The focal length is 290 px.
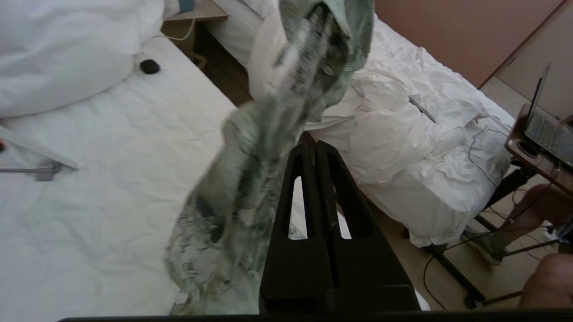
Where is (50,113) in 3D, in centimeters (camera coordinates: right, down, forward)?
(-61.6, -13.3, 75.6)

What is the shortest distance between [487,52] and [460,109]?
1.301 meters

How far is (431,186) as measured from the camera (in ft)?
3.620

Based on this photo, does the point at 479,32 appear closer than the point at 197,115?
No

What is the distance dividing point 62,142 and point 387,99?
105.8 cm

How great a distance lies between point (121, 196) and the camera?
2.221 feet

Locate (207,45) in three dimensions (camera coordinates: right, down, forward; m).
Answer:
(-0.486, -0.743, 1.808)

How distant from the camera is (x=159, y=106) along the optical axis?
887 mm

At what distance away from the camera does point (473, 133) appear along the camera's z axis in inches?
52.00

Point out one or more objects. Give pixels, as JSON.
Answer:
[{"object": "shirt", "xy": [251, 178]}]

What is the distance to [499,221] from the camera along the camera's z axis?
173.2 centimetres

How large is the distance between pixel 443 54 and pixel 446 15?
11.78 inches

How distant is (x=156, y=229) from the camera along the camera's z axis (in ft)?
2.148

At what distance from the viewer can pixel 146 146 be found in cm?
78.2

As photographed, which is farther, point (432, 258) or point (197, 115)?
point (432, 258)

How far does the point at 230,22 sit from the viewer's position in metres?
1.583

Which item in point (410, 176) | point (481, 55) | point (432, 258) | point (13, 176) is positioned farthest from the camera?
point (481, 55)

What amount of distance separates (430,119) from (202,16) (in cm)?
122.9
